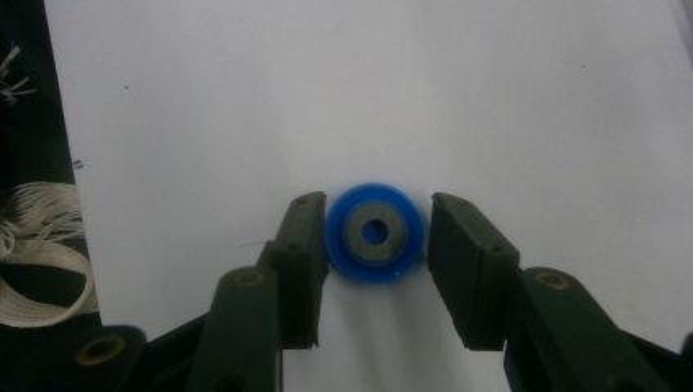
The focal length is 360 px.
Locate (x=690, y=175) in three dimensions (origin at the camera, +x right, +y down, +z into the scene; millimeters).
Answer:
(112, -7, 115)

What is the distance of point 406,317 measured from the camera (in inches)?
4.34

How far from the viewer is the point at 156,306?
0.362ft

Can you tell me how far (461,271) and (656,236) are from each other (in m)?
0.085

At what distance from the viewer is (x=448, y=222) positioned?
0.262 feet

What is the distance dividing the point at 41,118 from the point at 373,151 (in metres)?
0.159

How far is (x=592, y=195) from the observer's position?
11.4 cm

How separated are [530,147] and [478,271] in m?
0.067

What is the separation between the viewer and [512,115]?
116 mm

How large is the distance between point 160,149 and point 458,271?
0.321 feet

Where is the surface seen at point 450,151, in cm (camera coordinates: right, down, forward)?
(3.4, -1.4, 11.5)

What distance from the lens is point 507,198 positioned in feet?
0.372

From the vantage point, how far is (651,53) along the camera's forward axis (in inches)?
4.67

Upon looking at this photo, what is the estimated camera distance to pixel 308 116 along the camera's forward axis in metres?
0.116

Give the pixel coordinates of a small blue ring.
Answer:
(375, 234)
